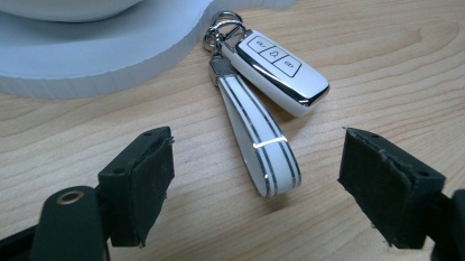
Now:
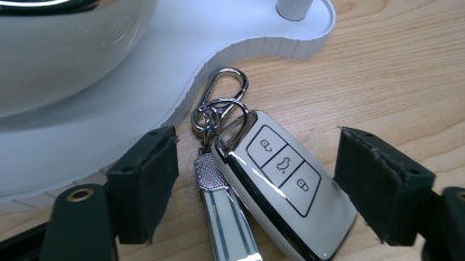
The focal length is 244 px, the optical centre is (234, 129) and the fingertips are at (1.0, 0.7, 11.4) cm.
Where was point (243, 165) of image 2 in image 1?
[246, 51]
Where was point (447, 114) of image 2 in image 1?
[394, 42]
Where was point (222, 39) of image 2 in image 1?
out of view
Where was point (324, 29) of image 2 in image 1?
out of view
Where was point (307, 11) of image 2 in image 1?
out of view
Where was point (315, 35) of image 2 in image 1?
out of view
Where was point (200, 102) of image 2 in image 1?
[207, 29]
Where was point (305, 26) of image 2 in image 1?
out of view
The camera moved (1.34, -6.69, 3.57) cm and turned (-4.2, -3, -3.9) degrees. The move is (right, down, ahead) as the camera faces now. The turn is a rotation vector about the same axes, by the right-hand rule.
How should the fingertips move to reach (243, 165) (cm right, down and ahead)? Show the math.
Same point in image 1: (246, 51)
Lens distortion: small
With the camera's turn undone = (246, 51) rotated by (4.2, 3, 3.9) degrees = (265, 32)
Disparity in y = 32 − 165 = -133 px
Pixels from centre = 32 − 129 = -97 px
Depth = (focal length × move down − pixels from centre × move ahead) / disparity = (244 × (-6.69) − (-97) × 3.57) / (-133) = (-1632.36 − (-346.29)) / (-133) = -1286.07 / (-133) = 9.7 cm
Right of the camera = (x − centre x) × depth / focal length = (243 − 234) × 9.7 / 244 = 0.4 cm
Down from the camera = (y − centre y) × depth / focal length = (165 − 129) × 9.7 / 244 = 1.4 cm
Offset = (right, down, depth) − fingertips = (0.4, 1.4, 9.7) − (1.0, 0.7, 11.4) = (-0.6, 0.7, -1.7) cm
Would closing now pinch that exact spot? yes
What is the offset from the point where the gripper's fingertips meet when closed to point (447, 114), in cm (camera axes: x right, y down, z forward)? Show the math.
Same point in image 1: (394, 42)
Lens distortion: small
With the camera's turn undone = (394, 42) rotated by (4.2, 3, 3.9) degrees = (425, 30)
Disparity in y = 30 − 114 = -84 px
Pixels from centre = 30 − 129 = -99 px
Depth = (focal length × move down − pixels from centre × move ahead) / disparity = (244 × (-6.69) − (-99) × 3.57) / (-84) = (-1632.36 − (-353.43)) / (-84) = -1278.93 / (-84) = 15.2 cm
Right of the camera = (x − centre x) × depth / focal length = (447 − 234) × 15.2 / 244 = 13.3 cm
Down from the camera = (y − centre y) × depth / focal length = (114 − 129) × 15.2 / 244 = -0.9 cm
Offset = (right, down, depth) − fingertips = (13.3, -0.9, 15.2) − (1.0, 0.7, 11.4) = (12.3, -1.6, 3.8) cm
Would closing now pinch that exact spot? no
